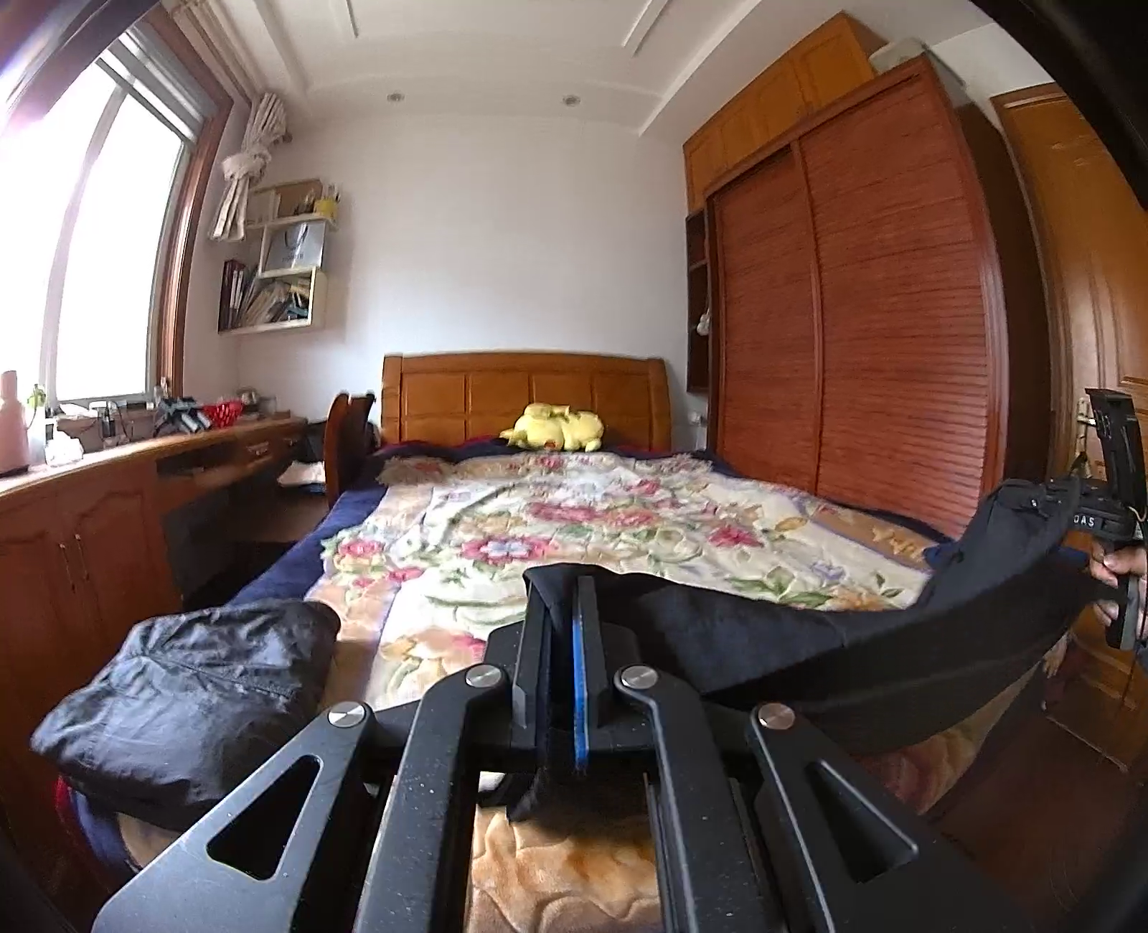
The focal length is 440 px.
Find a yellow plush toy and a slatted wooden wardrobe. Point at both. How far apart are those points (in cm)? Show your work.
Yellow plush toy: at (544, 425), depth: about 186.0 cm
Slatted wooden wardrobe: at (879, 374), depth: about 100.5 cm
Offset in the image plane: about 98.8 cm
Depth offset = 186.0 - 100.5 = 85.5 cm
Straight-line distance = sqrt(offset in the image plane^2 + depth offset^2) = sqrt(98.8^2 + 85.5^2) = 130.7 cm
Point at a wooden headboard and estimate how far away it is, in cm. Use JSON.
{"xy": [440, 396], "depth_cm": 194.9}
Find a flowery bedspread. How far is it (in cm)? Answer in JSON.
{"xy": [420, 581], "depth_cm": 70.8}
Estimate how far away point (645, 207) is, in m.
2.042
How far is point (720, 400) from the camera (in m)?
1.881
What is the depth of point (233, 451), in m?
1.228
